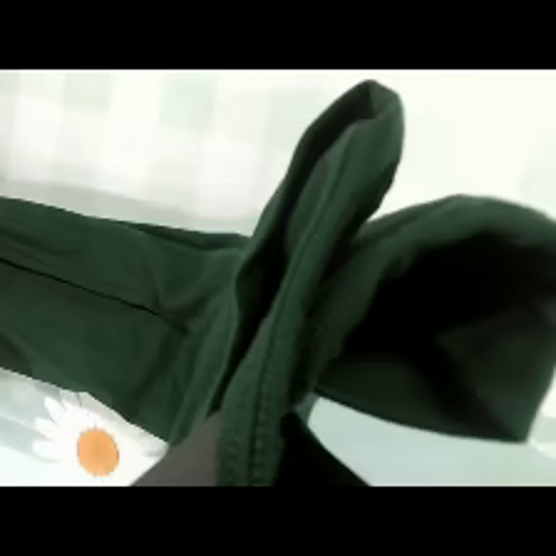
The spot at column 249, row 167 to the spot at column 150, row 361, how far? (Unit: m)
Somewhere around 0.153 metres.
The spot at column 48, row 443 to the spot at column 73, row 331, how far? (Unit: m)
Somewhere around 0.113 metres.
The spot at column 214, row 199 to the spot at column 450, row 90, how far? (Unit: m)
Somewhere around 0.160 metres.
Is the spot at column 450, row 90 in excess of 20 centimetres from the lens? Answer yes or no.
Yes.
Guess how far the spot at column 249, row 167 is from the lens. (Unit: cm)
Approximately 37.9 centimetres.
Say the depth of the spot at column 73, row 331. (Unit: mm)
Roughly 419 millimetres from the viewpoint.
